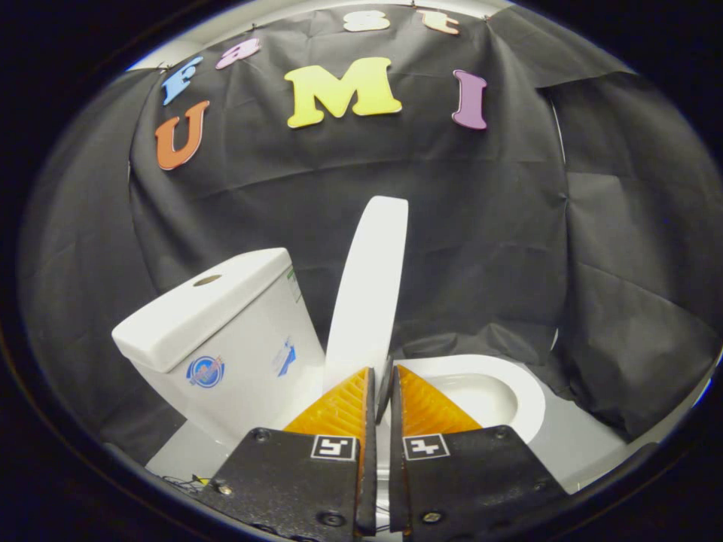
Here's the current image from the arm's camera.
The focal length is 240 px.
Seen from the camera, the point at (x=534, y=219) lies at a depth of 30 inches.
The distance from the point at (x=230, y=387) to the point at (x=297, y=336) is 9 inches.
When the point at (x=297, y=336) and the point at (x=230, y=387) are compared by camera distance, the farther is the point at (x=297, y=336).
Comparing the point at (x=523, y=384) and the point at (x=491, y=134), the smaller distance from the camera belongs to the point at (x=523, y=384).
The point at (x=235, y=162) has a depth from the camera of 29 inches.
The point at (x=277, y=377) is at a depth of 13 inches.
